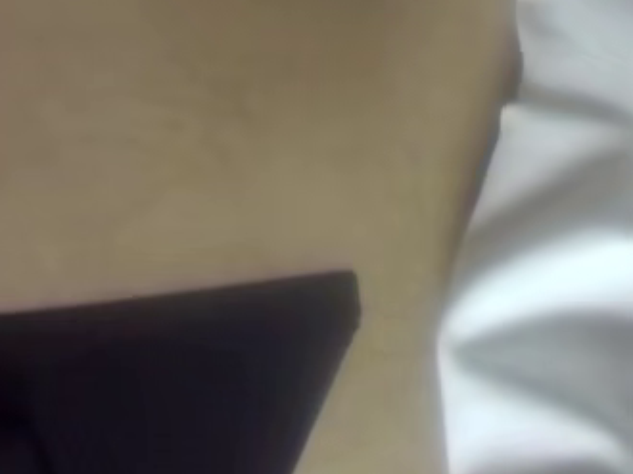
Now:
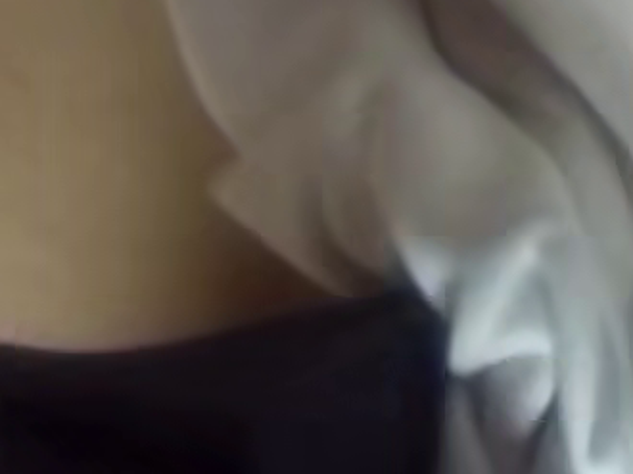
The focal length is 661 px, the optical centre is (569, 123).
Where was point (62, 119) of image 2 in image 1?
[295, 168]
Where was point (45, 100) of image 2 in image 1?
[278, 146]
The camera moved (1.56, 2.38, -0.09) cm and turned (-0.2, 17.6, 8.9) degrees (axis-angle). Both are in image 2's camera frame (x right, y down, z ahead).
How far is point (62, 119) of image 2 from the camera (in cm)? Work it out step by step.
In image 1: (295, 168)
Lens distortion: too large to triangulate
Estimated depth ≈ 12.0 cm
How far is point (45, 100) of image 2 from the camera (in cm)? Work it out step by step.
In image 1: (278, 146)
Lens distortion: too large to triangulate
Estimated depth ≈ 11.7 cm
